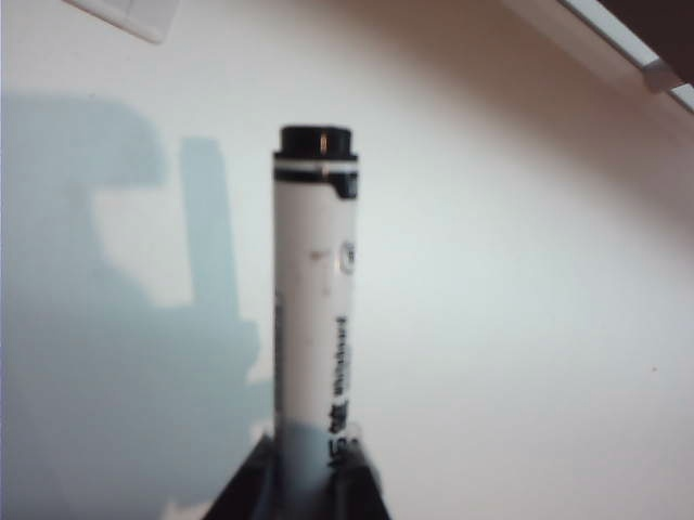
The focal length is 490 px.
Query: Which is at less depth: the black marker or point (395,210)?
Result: black marker
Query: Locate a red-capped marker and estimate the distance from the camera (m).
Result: No red-capped marker visible
